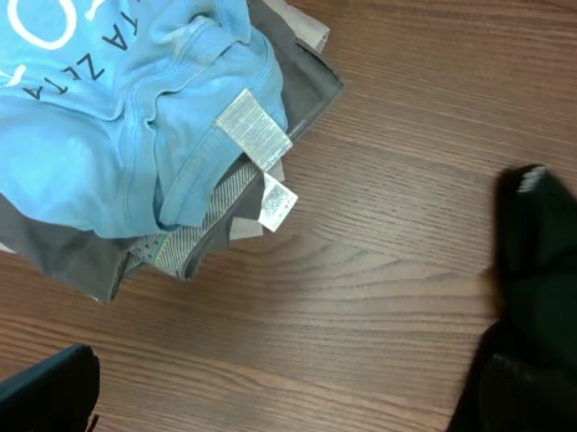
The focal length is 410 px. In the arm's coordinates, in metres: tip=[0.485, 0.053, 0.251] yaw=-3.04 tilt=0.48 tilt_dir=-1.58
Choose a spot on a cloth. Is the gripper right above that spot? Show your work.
Cloth: at (80, 112)
Where the gripper would land: (273, 270)
Offset right in the picture ≈ -0.122 m
Offset up in the picture ≈ 0.105 m
Picture right, in the arm's axes = (cos(yaw), sin(yaw)) = (cos(-3.04), sin(-3.04)) = (-0.995, -0.101)
Picture up, in the arm's axes = (-sin(yaw), cos(yaw)) = (0.101, -0.995)
Move = offset right × picture right + offset up × picture up = -0.122 × (-0.995, -0.101) + 0.105 × (0.101, -0.995) = (0.132, -0.092) m
Goal = tip + move = (0.485, 0.053) + (0.132, -0.092) = (0.617, -0.039) m
Distance to move = √(0.132² + (-0.092)²) = 0.161 m
Lined up (within 0.02 m)? 0.161 ≥ 0.02, so no
